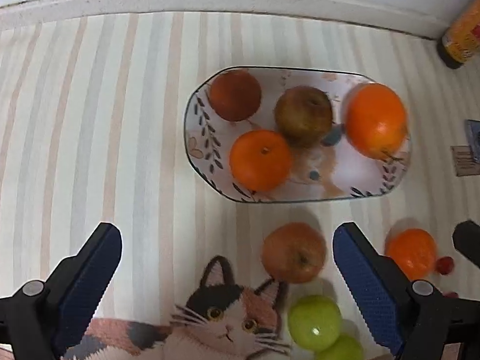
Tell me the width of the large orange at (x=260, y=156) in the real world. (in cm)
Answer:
6.1 cm
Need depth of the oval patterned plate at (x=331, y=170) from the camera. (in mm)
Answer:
333 mm
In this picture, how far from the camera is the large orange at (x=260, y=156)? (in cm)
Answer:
28.3 cm
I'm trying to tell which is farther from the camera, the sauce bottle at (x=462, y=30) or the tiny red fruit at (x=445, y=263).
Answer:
The sauce bottle
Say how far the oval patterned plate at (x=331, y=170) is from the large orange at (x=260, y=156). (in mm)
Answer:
105 mm
